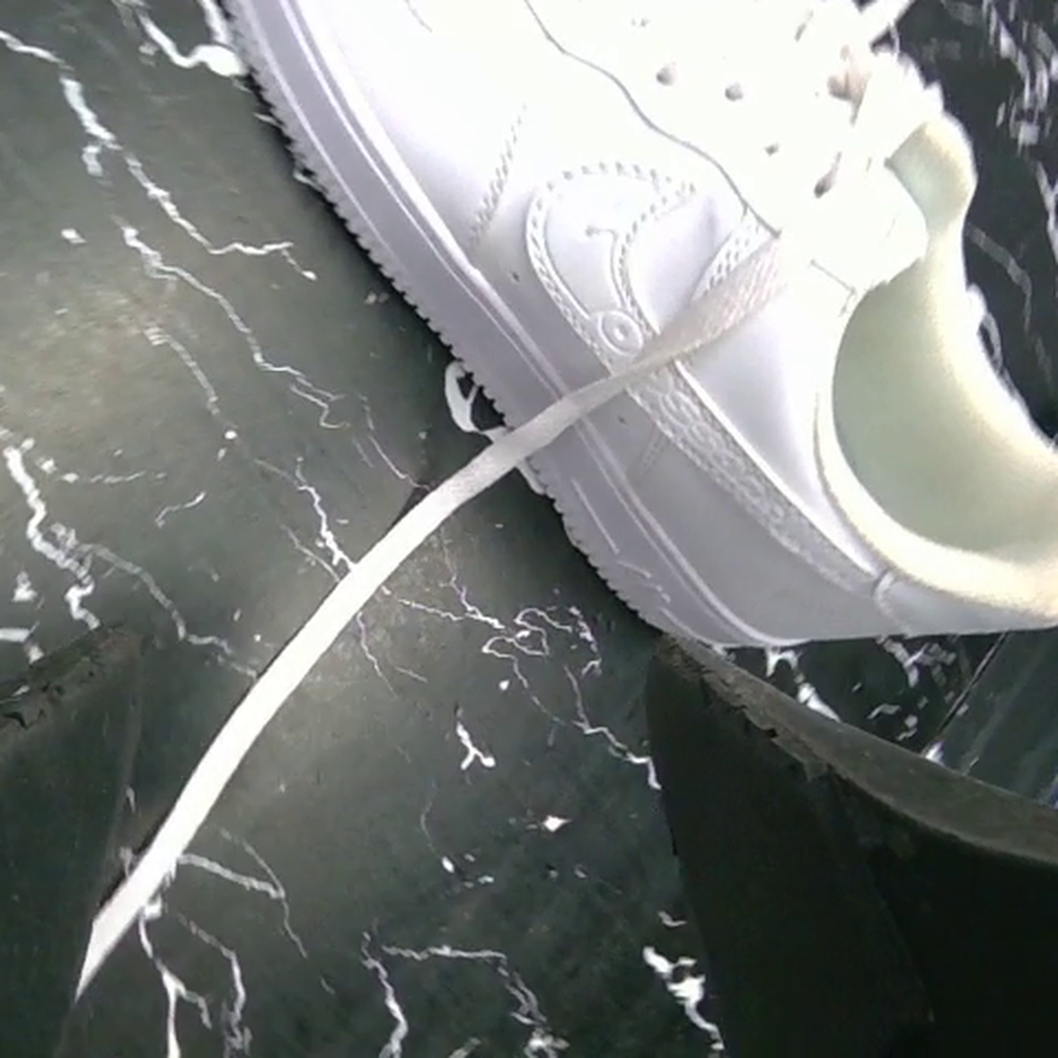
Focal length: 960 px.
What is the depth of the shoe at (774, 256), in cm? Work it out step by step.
Real size ≈ 12.1 cm
Endpoints: (482, 384), (973, 170)
Size in pixels = sqrt((973 - 482)^2 + (384 - 170)^2) = 536 px
Distance from the camera = focal length * real size / size in pixels = 960 * 12.1 / 536 = 21.7 cm
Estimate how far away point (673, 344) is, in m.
0.20
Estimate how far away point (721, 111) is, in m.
0.19
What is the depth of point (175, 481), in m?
0.23
